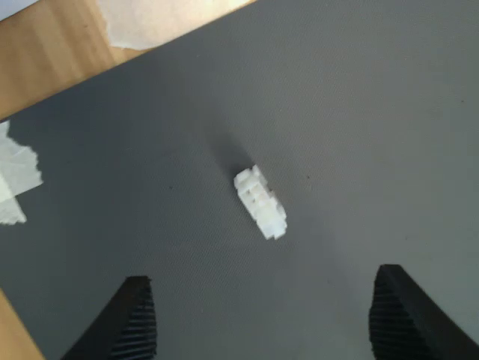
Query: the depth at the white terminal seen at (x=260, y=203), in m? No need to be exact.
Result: 0.19 meters
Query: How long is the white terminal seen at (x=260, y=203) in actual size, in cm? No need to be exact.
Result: 3 centimeters
